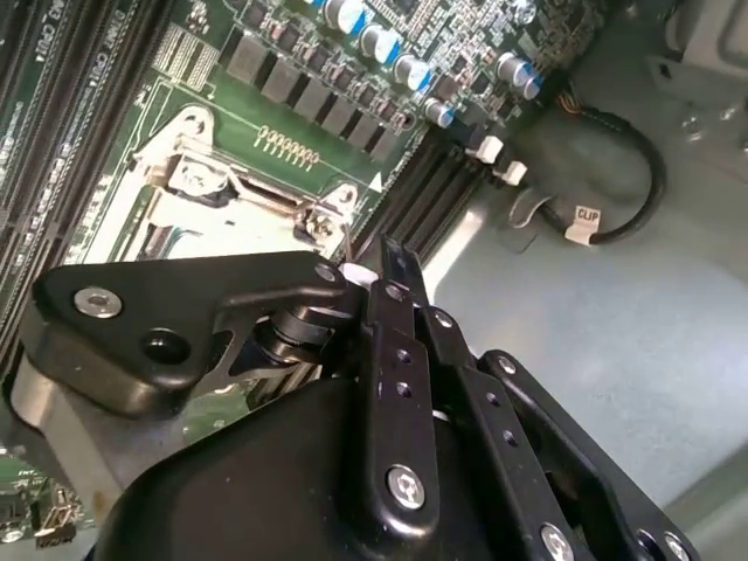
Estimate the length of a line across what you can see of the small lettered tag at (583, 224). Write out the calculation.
Physical span ≈ 1.3 cm
Opposite edges: (576, 242), (591, 208)
Apparent span = sqrt((591 - 576)^2 + (242 - 208)^2) = 37 px
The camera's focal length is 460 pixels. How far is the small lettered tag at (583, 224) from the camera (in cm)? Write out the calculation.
Distance = focal length * physical span / apparent span = 460 * 1.3 / 37 = 16.2 cm
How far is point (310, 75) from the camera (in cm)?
12.6
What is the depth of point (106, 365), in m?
0.063
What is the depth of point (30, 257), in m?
0.120
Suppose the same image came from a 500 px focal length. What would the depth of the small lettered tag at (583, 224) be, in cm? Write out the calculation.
Distance = focal length * physical span / apparent span = 500 * 1.3 / 37 = 17.6 cm
